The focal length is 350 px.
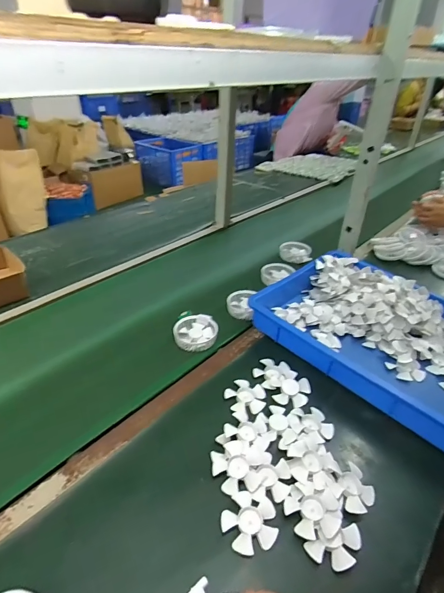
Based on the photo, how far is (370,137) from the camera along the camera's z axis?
34.78 inches

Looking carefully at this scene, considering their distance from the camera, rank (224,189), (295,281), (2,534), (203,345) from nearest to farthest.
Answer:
(2,534) → (203,345) → (295,281) → (224,189)

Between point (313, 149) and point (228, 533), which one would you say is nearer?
point (228, 533)

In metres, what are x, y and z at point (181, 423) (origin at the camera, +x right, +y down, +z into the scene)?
(-0.066, 0.208, 0.568)

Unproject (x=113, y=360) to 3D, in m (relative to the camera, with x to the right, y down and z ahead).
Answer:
(-0.239, 0.140, 0.761)

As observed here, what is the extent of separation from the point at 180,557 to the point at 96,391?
0.372m

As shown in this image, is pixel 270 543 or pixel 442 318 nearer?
pixel 270 543

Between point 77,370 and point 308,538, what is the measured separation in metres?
0.549

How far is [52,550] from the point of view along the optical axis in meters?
0.430

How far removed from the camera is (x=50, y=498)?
47.7 cm

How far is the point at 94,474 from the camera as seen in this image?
505 millimetres

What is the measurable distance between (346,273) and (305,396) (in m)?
0.373

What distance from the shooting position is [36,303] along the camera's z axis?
31.60 inches

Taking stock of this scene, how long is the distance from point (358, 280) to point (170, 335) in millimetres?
470

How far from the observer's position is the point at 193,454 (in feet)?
1.751

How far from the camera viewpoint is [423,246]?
3.788 feet

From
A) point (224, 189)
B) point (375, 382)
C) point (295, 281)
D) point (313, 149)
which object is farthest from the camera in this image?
point (313, 149)

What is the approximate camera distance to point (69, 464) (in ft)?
1.702

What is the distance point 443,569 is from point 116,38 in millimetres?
1271

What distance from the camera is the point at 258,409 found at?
1.994ft

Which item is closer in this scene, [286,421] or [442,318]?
[286,421]

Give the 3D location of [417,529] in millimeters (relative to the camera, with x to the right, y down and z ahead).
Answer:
(267, 318, 474)

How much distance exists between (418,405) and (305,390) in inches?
7.20
